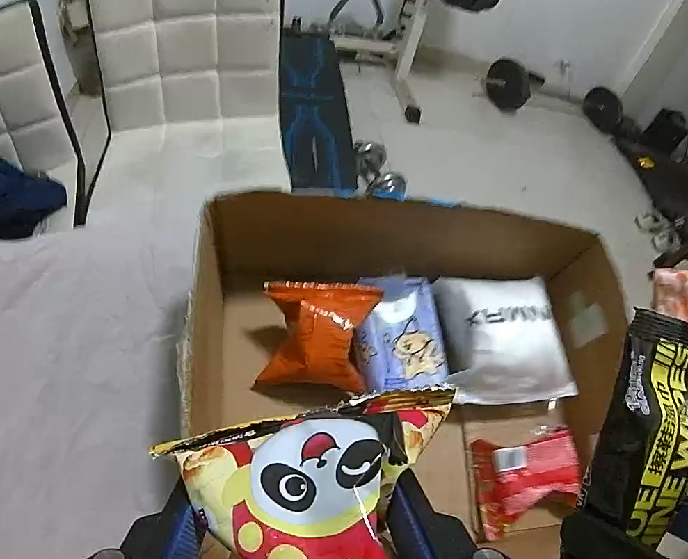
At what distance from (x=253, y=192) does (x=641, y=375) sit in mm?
238

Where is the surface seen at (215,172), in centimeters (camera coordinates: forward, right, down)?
(84.2, -25.8, -22.9)

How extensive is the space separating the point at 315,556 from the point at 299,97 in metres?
1.530

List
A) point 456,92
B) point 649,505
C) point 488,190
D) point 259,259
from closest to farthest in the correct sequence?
point 649,505, point 259,259, point 488,190, point 456,92

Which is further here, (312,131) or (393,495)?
(312,131)

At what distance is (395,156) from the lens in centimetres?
160.0

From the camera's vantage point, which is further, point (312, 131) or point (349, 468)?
point (312, 131)

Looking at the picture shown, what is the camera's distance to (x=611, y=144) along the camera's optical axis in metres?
2.203

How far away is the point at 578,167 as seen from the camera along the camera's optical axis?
192.5cm

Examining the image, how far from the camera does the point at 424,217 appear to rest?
314 mm

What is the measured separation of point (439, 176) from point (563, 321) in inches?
50.91

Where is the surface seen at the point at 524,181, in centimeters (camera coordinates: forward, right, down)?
(171.8, 78.2, -45.3)

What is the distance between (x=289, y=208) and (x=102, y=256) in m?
0.197

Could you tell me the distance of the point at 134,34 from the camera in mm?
702

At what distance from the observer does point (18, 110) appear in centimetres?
65.1

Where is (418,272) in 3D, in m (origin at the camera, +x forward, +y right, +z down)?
(0.376, 0.066, -0.008)

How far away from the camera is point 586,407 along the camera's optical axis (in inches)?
13.31

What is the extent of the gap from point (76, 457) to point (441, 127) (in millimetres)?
1833

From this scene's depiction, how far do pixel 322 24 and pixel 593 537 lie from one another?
2134 mm

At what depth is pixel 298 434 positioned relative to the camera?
0.321 ft

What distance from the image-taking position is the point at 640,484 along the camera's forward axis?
11.6 centimetres

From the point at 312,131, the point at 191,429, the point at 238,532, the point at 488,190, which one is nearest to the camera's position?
the point at 238,532

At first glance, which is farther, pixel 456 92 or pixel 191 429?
pixel 456 92
